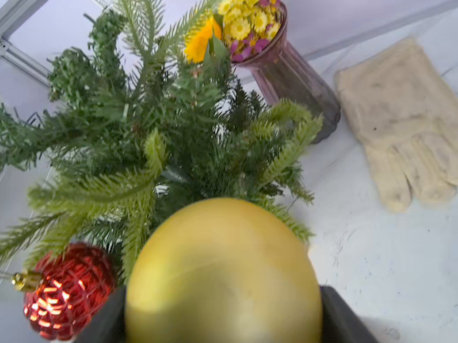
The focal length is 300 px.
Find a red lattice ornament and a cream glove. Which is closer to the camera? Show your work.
Red lattice ornament: at (70, 292), depth ≈ 17.4 cm
Cream glove: at (406, 125), depth ≈ 41.7 cm
Comparison: 17.4 < 41.7
Closer: red lattice ornament
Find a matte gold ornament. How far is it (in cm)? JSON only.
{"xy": [223, 302], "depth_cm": 7.4}
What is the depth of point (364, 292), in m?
0.362
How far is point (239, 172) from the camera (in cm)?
24.5
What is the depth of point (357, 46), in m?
0.545
